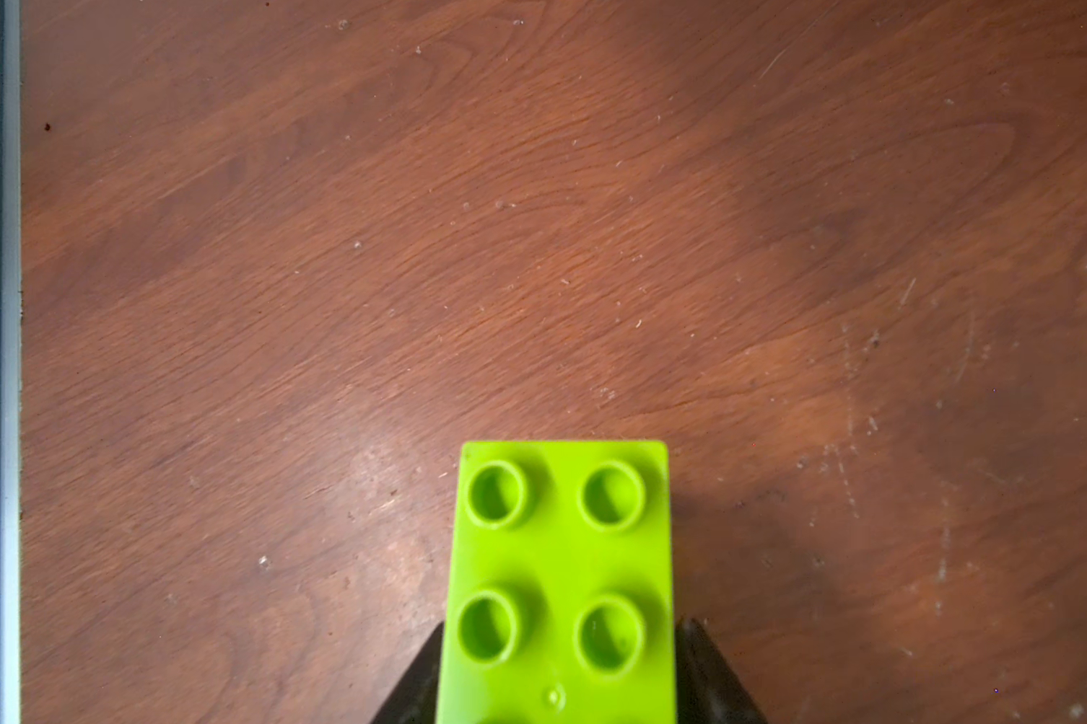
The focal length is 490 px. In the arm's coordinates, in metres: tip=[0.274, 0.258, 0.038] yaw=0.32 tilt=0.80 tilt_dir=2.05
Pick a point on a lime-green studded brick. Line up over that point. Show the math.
Lime-green studded brick: at (558, 662)
Spot straight below the gripper: (574, 650)
Offset right in the image ≈ 0.002 m
Offset up in the image ≈ 0.003 m
Image right, in the arm's axes = (cos(yaw), sin(yaw)) = (cos(0.32), sin(0.32)) = (0.949, 0.315)
Image up, in the arm's axes = (-sin(yaw), cos(yaw)) = (-0.315, 0.949)
Move = offset right × image right + offset up × image up = 0.002 × (0.949, 0.315) + 0.003 × (-0.315, 0.949) = (0.001, 0.003) m
Target = tip + move = (0.274, 0.258) + (0.001, 0.003) = (0.275, 0.261) m
Length of the move = √(0.001² + 0.003²) = 0.003 m
Lined up already (within 0.02 m)? 0.003 < 0.02, so yes
